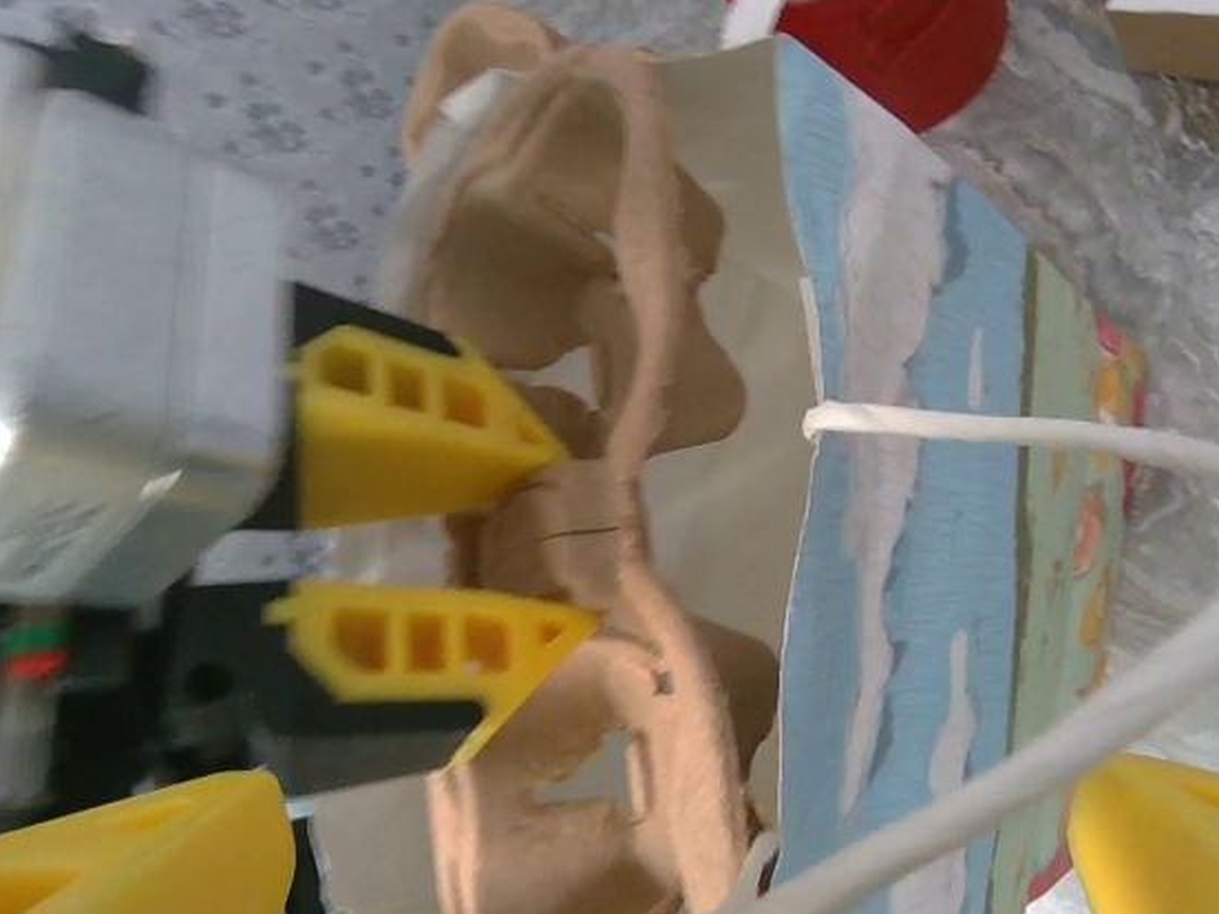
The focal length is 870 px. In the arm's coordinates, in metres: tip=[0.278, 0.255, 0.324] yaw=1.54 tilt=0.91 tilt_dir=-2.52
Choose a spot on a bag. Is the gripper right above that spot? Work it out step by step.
Bag: pixel (928, 577)
Going straight down, the gripper lands at: (1175, 709)
Offset right in the image: about -0.016 m
Offset up in the image: about 0.036 m
Image right, in the arm's axes = (cos(yaw), sin(yaw)) = (cos(1.54), sin(1.54)) = (0.031, 1.000)
Image up, in the arm's axes = (-sin(yaw), cos(yaw)) = (-1.000, 0.031)
Move = offset right * image right + offset up * image up = -0.016 * (0.031, 1.000) + 0.036 * (-1.000, 0.031) = (-0.036, -0.015) m
Goal = tip + move = (0.278, 0.255) + (-0.036, -0.015) = (0.242, 0.240) m
Distance to move = sqrt((-0.036)^2 + (-0.015)^2) = 0.039 m
Lined up (within 0.02 m)? 0.039 >= 0.02, so no
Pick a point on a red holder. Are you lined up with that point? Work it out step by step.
Red holder: pixel (915, 25)
Going straight down, the gripper lands at: (1175, 709)
Offset right in the image: about -0.044 m
Offset up in the image: about 0.279 m
Image right, in the arm's axes = (cos(yaw), sin(yaw)) = (cos(1.54), sin(1.54)) = (0.031, 1.000)
Image up, in the arm's axes = (-sin(yaw), cos(yaw)) = (-1.000, 0.031)
Move = offset right * image right + offset up * image up = -0.044 * (0.031, 1.000) + 0.279 * (-1.000, 0.031) = (-0.280, -0.035) m
Goal = tip + move = (0.278, 0.255) + (-0.280, -0.035) = (-0.002, 0.220) m
Distance to move = sqrt((-0.280)^2 + (-0.035)^2) = 0.282 m
Lined up (within 0.02 m)? 0.282 >= 0.02, so no
